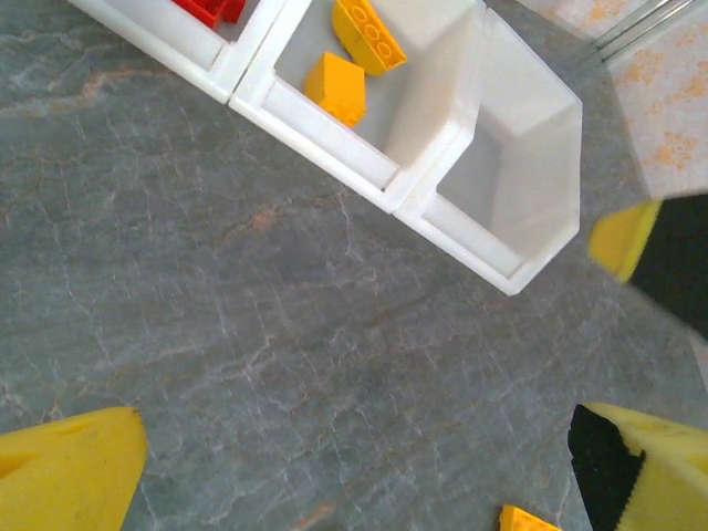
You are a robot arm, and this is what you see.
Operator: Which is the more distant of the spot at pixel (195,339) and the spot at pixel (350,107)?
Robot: the spot at pixel (350,107)
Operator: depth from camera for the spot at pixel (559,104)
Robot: about 0.372m
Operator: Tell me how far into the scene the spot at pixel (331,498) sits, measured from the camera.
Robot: about 0.238m
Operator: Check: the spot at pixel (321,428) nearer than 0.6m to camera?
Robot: yes
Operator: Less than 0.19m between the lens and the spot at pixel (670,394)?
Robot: no
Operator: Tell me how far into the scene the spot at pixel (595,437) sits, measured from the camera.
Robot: about 0.084m
